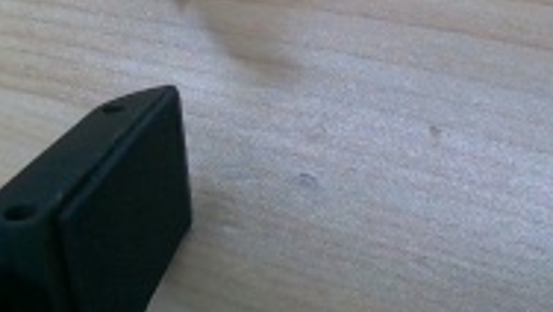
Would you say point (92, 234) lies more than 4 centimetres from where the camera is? Yes.
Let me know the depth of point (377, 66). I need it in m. 0.110 metres.
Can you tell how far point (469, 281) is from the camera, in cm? 9.4 centimetres.
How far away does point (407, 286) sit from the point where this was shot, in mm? 95 millimetres.
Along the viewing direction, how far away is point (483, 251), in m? 0.095 metres.
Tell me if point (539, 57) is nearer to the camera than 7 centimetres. No.
